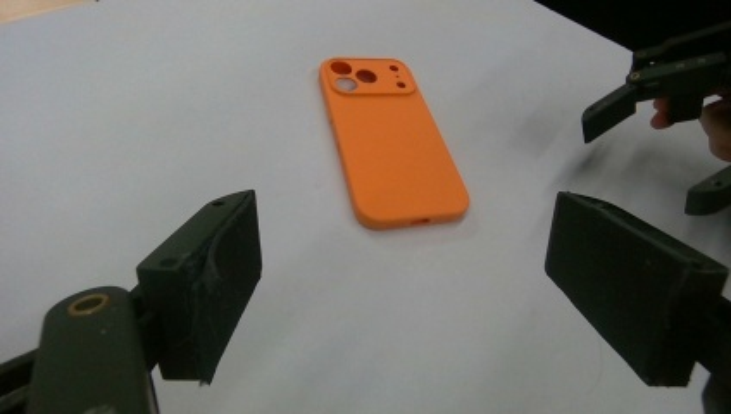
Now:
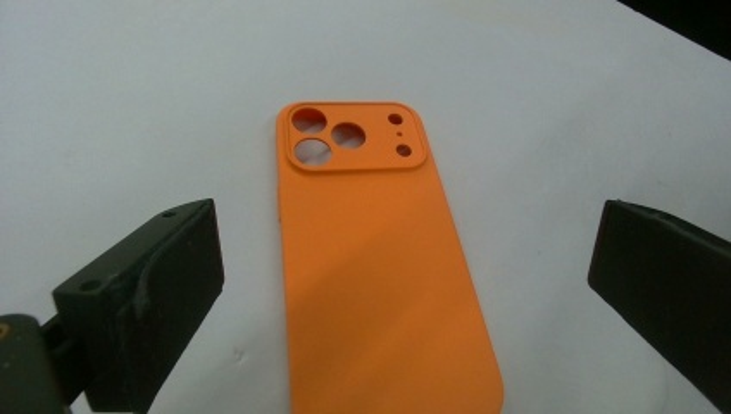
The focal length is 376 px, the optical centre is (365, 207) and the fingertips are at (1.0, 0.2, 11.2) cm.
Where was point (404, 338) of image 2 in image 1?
[412, 173]
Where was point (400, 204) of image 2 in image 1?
[402, 112]
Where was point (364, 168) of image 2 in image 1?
[378, 93]
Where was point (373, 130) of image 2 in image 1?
[381, 74]
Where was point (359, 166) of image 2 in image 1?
[375, 92]
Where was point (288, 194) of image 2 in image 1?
[335, 106]
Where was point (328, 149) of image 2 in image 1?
[355, 83]
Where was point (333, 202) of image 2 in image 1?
[363, 110]
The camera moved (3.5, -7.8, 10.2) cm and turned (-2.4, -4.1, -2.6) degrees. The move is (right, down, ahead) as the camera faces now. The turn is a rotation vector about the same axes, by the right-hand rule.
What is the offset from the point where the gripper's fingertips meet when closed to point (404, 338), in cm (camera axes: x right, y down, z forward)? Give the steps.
In image 1: (412, 173)
Lens distortion: small
Corrected for the turn = (412, 173) rotated by (2.4, 4.1, 2.6) degrees = (442, 159)
Disparity in y = 159 - 338 = -179 px
Pixels from centre = 159 - 207 = -48 px
Depth = (focal length · move down - pixels from centre · move ahead) / disparity = (376 · (-7.8) - (-48) · 10.2) / (-179) = (-2932.8 - (-489.6)) / (-179) = -2443.2 / (-179) = 13.6 cm
Right of the camera = (x - centre x) · depth / focal length = (404 - 365) · 13.6 / 376 = 1.4 cm
Down from the camera = (y - centre y) · depth / focal length = (338 - 207) · 13.6 / 376 = 4.7 cm
From the fingertips = (right, down, depth) - fingertips = (1.4, 4.7, 13.6) - (1.0, 0.2, 11.2) = (0.4, 4.5, 2.4) cm
Between the fingers? no
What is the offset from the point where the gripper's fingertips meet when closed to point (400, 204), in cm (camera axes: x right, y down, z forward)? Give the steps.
In image 1: (402, 112)
Lens distortion: small
Corrected for the turn = (402, 112) rotated by (2.4, 4.1, 2.6) degrees = (435, 96)
Disparity in y = 96 - 204 = -108 px
Pixels from centre = 96 - 207 = -111 px
Depth = (focal length · move down - pixels from centre · move ahead) / disparity = (376 · (-7.8) - (-111) · 10.2) / (-108) = (-2932.8 - (-1132.2)) / (-108) = -1800.6 / (-108) = 16.7 cm
Right of the camera = (x - centre x) · depth / focal length = (400 - 365) · 16.7 / 376 = 1.6 cm
Down from the camera = (y - centre y) · depth / focal length = (204 - 207) · 16.7 / 376 = -0.1 cm
From the fingertips = (right, down, depth) - fingertips = (1.6, -0.1, 16.7) - (1.0, 0.2, 11.2) = (0.6, -0.3, 5.5) cm
Between the fingers? no
